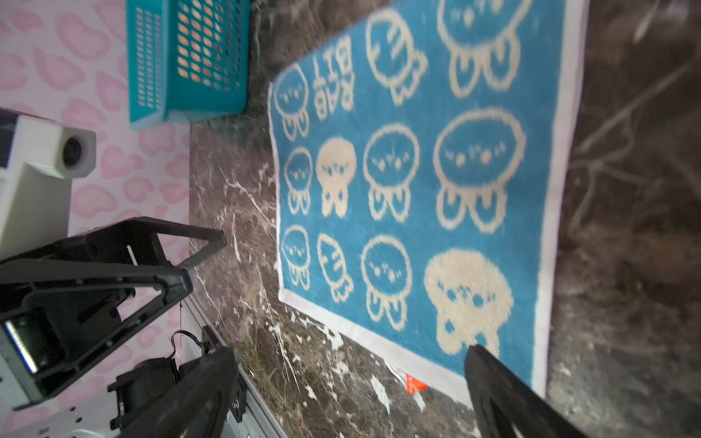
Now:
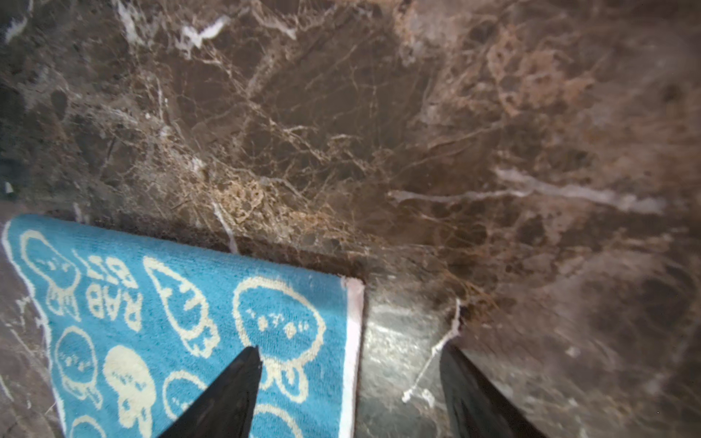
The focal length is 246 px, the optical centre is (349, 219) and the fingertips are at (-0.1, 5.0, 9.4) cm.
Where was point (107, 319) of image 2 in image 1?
[328, 116]
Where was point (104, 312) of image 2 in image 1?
[327, 110]
